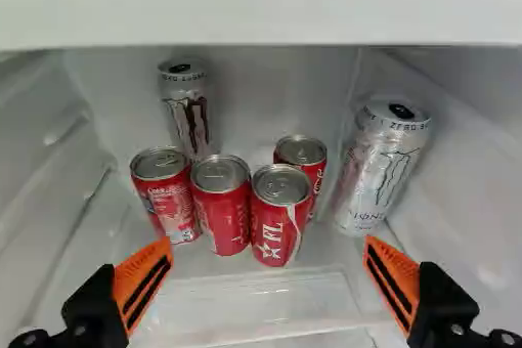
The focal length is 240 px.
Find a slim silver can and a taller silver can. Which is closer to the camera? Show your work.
Slim silver can: pixel (186, 111), depth ≈ 27.7 cm
Taller silver can: pixel (380, 166), depth ≈ 22.6 cm
Depths: 22.6 < 27.7
Closer: taller silver can
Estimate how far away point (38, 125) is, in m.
0.245
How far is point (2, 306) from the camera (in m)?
0.196
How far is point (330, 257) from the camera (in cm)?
46.5
